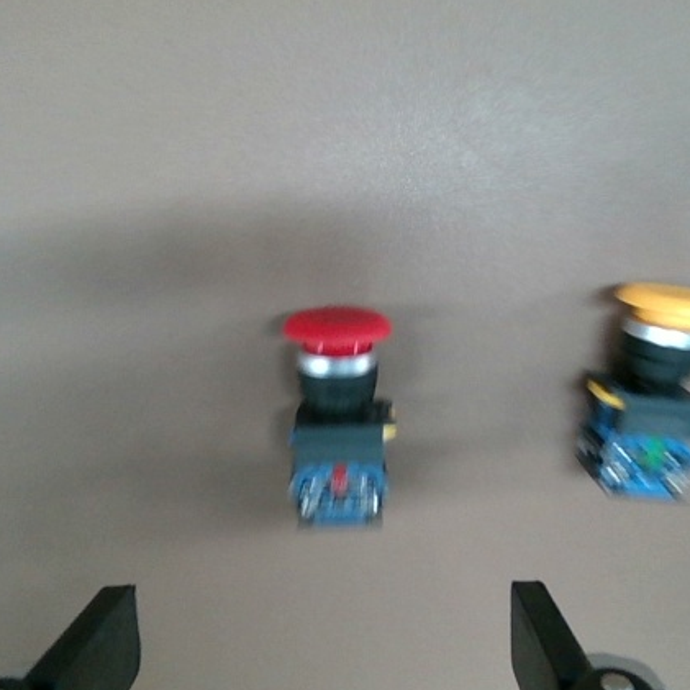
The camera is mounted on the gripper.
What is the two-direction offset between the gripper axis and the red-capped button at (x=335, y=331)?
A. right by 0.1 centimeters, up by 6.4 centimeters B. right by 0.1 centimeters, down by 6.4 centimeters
A.
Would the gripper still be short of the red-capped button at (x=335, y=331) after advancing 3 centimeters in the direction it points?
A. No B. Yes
B.
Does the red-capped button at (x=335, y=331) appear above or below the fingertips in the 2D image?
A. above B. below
A.
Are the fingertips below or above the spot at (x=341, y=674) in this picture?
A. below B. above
B.
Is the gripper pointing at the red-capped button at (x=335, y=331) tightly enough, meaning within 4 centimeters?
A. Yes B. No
B.
